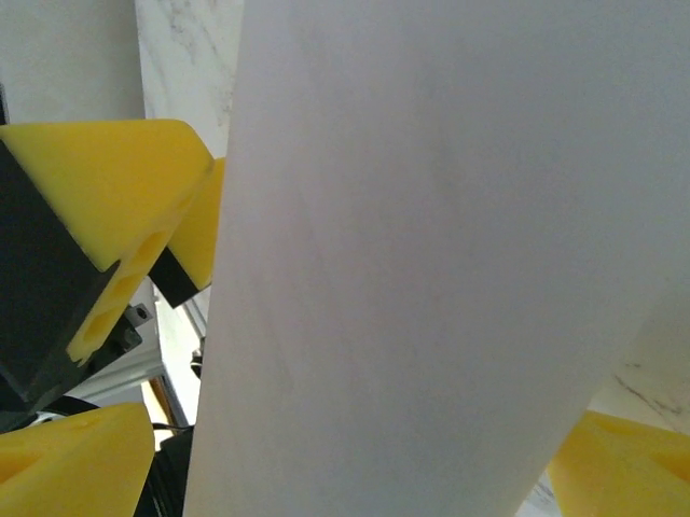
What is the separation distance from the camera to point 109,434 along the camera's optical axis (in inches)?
3.07

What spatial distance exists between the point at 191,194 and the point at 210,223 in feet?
0.27

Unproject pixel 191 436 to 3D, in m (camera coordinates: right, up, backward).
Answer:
(-0.115, -0.131, -0.316)

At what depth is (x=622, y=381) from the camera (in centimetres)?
9.2

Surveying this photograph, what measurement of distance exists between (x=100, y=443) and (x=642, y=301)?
0.11 m

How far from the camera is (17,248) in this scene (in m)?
0.09

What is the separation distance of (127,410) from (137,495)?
0.065 feet

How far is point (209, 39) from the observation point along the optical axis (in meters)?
0.23

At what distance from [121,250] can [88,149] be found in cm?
2.3

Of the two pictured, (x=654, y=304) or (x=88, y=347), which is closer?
(x=654, y=304)

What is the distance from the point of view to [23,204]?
85mm

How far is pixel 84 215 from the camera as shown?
3.43 inches

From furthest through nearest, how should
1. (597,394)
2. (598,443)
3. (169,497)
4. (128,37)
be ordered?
(128,37), (169,497), (597,394), (598,443)

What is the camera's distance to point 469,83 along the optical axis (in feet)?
0.34

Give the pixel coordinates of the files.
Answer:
[431,269]

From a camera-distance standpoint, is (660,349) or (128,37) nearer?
(660,349)

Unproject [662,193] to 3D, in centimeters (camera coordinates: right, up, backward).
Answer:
(5.9, 1.3, -7.8)

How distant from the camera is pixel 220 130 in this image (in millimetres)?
251
